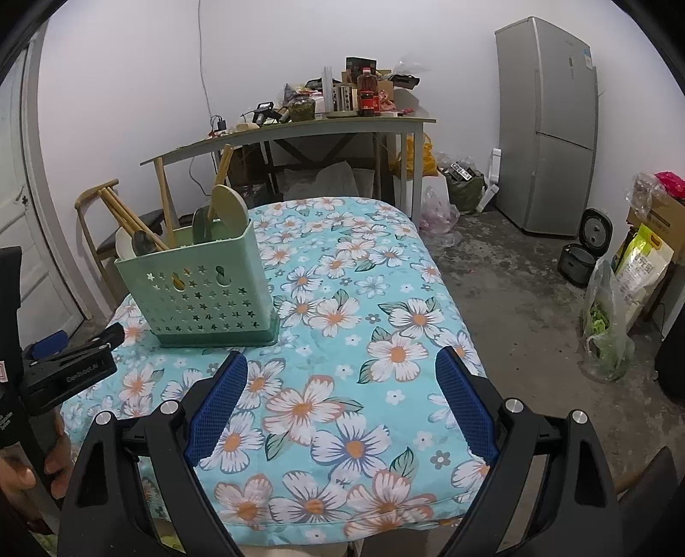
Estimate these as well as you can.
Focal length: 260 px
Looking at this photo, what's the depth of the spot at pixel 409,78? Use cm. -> Around 141.2 centimetres.
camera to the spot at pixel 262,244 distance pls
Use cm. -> Around 51.7 centimetres.
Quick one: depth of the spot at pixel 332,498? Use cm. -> Around 16.7 centimetres.
